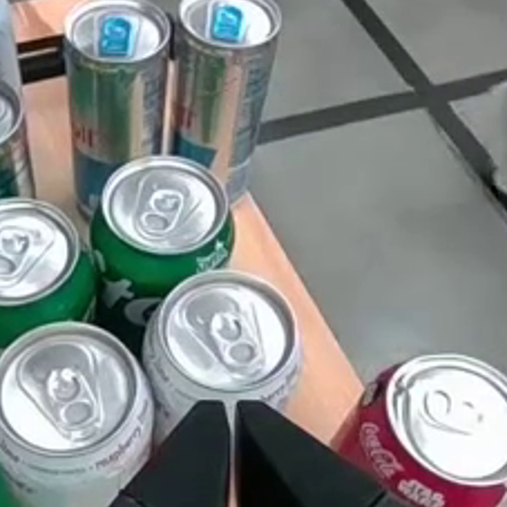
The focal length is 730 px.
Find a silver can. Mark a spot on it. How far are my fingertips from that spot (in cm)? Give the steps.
Where the fingertips would meet: at (245, 436), depth ≈ 10.9 cm
Silver can: at (231, 18), depth ≈ 36.7 cm
Ahead = object depth − fingertip depth = 36.7 − 10.9 = 25.8 cm
Right of the fingertips ≈ 1.8 cm
Down from the fingertips ≈ -16.7 cm
Straight-line distance = √(ahead² + right² + down²) = √(25.8² + 1.8² + (-16.7)²) = 30.8 cm
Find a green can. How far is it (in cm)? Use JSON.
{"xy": [16, 266], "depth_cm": 29.0}
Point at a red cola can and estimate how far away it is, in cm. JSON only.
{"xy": [438, 429], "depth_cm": 26.2}
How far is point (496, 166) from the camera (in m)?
1.843
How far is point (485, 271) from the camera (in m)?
1.665
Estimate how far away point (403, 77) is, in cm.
200.7
